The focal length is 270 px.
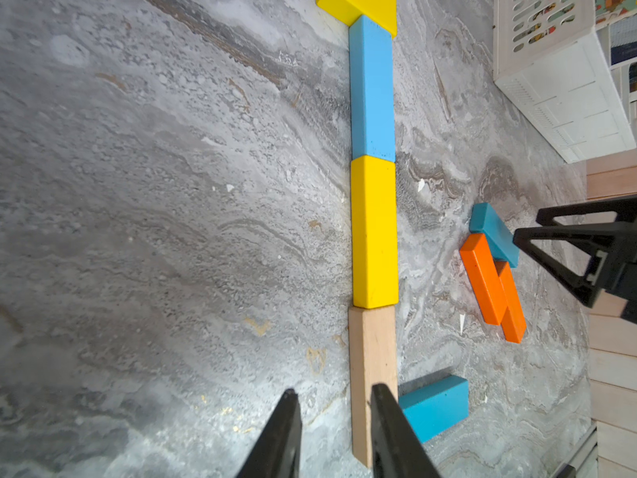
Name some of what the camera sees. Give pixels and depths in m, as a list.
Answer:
- tan wooden bar [371, 355]: 0.160 m

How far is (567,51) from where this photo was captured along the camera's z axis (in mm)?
253

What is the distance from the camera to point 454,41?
0.26 metres

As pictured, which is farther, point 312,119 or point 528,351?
point 528,351

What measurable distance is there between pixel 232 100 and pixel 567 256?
0.58 m

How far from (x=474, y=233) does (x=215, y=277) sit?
0.24 metres

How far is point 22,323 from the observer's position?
9.5cm

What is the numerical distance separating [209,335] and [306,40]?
0.538ft

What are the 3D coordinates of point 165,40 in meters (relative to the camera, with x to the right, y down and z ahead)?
(-0.066, -0.081, 0.124)

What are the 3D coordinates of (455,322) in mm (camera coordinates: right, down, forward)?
(127, 73, 238)

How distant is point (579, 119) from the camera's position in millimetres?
348

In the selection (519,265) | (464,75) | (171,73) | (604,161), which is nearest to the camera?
(171,73)

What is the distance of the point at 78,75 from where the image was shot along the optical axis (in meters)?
0.11

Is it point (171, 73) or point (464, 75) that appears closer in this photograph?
point (171, 73)

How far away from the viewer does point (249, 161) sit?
14.1 cm

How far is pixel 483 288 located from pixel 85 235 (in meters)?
0.29

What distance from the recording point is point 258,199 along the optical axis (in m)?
0.14

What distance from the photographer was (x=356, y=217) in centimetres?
17.1
